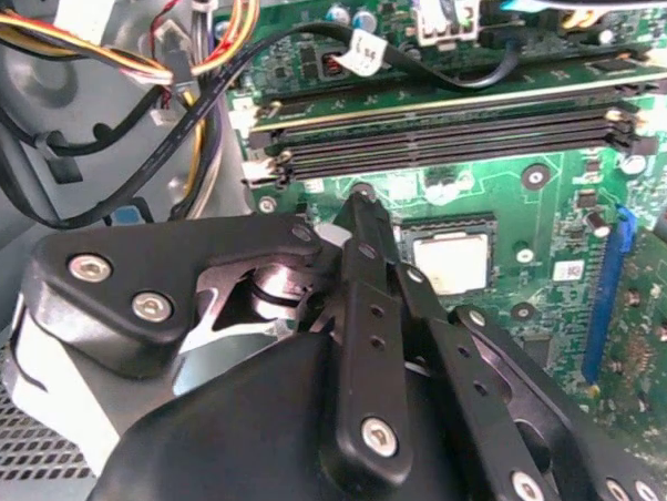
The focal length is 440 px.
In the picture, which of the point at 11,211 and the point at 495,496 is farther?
the point at 11,211

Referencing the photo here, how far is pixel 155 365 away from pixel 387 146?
136 millimetres

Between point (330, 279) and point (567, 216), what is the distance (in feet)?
0.447

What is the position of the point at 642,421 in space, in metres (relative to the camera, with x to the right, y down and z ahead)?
(0.137, 0.076, 0.193)

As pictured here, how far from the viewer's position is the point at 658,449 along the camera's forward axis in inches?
7.24

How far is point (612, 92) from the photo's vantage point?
163mm

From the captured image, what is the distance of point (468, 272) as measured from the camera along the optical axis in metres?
0.209

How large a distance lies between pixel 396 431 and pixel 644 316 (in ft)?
0.549

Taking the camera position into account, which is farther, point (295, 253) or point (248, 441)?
point (295, 253)

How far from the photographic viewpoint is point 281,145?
18.5 cm

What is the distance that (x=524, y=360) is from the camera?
11.0 cm

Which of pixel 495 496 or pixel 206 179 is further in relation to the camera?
pixel 206 179

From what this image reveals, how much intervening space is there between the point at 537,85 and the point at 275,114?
89 millimetres

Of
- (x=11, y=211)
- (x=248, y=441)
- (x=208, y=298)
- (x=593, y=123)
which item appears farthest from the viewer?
(x=11, y=211)

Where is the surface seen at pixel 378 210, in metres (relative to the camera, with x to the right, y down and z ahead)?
(0.016, -0.015, 0.159)

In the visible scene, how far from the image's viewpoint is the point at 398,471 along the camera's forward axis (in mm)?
60

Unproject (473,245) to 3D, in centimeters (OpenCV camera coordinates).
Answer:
(6.4, -0.2, 20.1)

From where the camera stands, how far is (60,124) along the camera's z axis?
0.655 feet

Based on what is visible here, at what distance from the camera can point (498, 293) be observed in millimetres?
222

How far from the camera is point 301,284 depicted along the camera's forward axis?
113mm

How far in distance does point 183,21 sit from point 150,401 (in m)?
0.156

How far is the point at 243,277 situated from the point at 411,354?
46mm

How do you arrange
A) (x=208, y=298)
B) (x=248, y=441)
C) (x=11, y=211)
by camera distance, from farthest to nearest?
(x=11, y=211), (x=208, y=298), (x=248, y=441)
